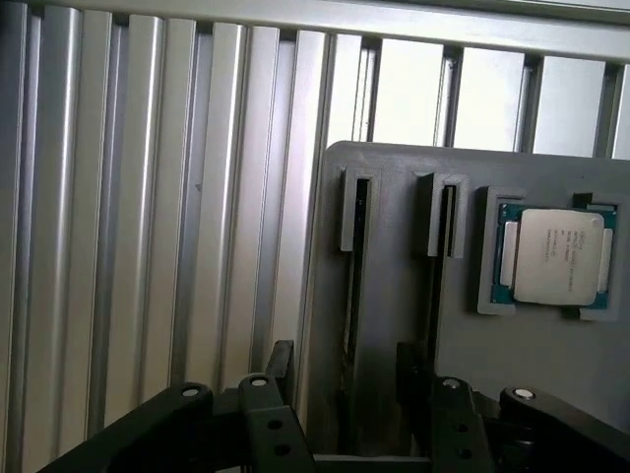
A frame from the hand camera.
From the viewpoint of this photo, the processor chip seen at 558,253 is 17.0 cm away.
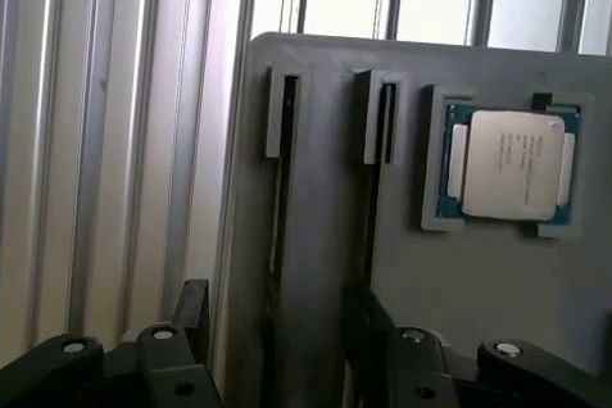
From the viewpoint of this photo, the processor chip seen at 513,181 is 19.6 cm away.
